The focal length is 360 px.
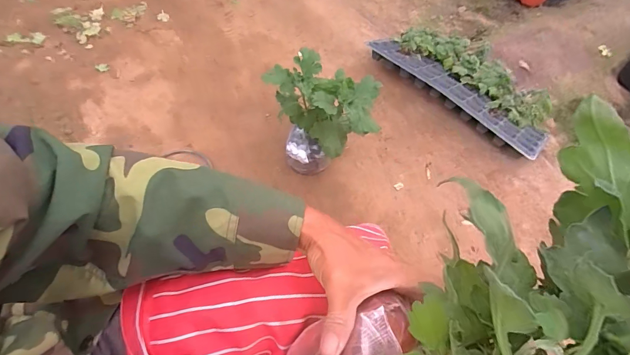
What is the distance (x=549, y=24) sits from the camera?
4.481ft

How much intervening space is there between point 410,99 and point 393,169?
0.209 metres

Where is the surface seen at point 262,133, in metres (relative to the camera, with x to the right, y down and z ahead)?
(-0.155, -0.130, 1.079)

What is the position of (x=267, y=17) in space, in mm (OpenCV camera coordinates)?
(-164, -551, 1251)

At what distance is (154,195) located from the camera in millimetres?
330

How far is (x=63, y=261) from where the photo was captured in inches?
14.33

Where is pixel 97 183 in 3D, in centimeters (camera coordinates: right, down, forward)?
(-19.2, 0.5, 32.2)

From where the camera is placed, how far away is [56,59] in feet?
3.762

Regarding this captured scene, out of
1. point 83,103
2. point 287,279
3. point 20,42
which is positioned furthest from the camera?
point 20,42

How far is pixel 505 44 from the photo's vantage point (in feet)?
4.191

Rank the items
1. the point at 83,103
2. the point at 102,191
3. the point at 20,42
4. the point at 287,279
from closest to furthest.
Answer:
the point at 102,191 < the point at 287,279 < the point at 83,103 < the point at 20,42

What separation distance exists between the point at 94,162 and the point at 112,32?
3.720ft

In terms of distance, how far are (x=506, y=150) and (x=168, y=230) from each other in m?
0.855

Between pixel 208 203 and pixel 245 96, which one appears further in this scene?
pixel 245 96

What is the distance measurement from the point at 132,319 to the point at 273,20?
1.090 metres

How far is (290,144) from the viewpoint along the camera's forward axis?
0.896 meters

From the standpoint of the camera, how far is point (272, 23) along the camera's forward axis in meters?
1.236

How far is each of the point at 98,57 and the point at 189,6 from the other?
385 mm

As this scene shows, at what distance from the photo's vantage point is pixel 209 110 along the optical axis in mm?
1078

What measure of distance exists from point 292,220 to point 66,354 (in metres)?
0.198

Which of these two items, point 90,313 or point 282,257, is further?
point 90,313

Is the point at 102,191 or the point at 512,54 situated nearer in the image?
the point at 102,191

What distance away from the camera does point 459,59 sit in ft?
3.461
